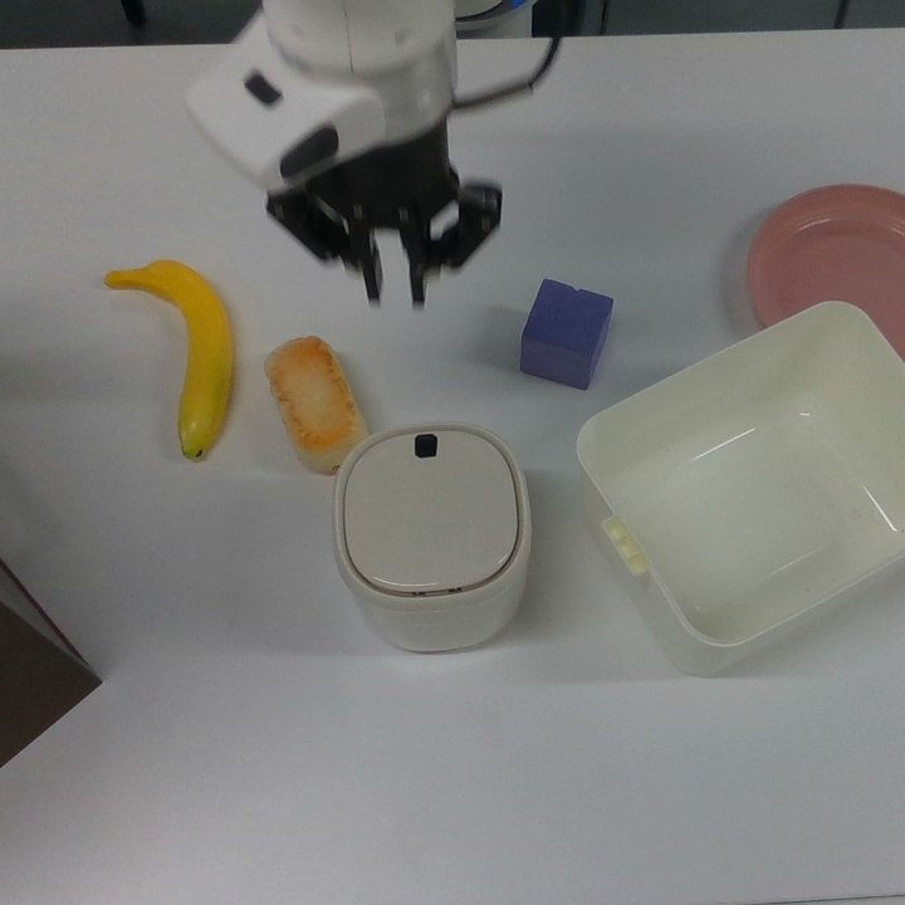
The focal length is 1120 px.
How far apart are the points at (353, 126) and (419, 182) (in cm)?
7.1
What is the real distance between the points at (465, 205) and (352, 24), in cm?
16.5
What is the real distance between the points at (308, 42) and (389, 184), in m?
0.097
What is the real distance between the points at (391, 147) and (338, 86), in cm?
5.4
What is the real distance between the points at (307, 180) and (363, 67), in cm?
14.1
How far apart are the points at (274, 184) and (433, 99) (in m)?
0.087
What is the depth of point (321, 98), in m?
0.506
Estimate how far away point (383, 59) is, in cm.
50.2
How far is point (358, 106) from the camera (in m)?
0.512
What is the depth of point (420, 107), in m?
0.534
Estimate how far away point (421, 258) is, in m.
0.670
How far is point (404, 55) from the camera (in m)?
0.504
